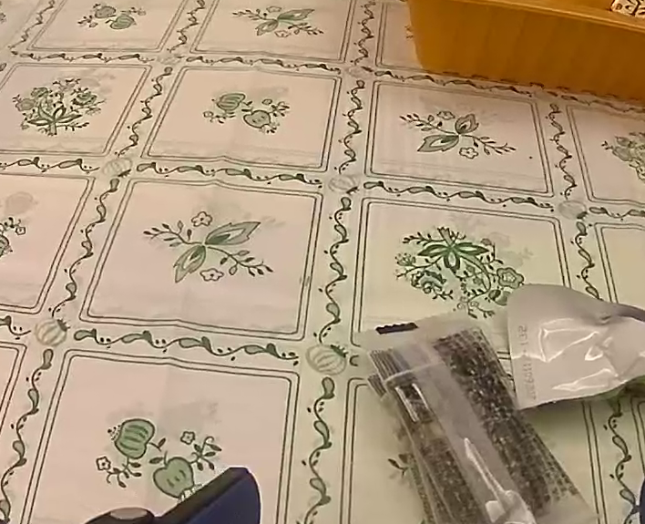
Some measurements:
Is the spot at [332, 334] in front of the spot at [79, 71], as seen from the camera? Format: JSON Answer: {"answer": true}
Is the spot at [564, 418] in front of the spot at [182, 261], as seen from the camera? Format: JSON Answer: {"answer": true}
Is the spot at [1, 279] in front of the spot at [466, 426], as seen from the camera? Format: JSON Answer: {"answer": false}
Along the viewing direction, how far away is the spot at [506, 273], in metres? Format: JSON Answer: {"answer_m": 0.261}
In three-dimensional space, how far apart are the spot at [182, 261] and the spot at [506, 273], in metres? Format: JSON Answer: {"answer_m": 0.127}
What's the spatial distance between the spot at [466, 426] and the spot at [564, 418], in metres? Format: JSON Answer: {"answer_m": 0.049}
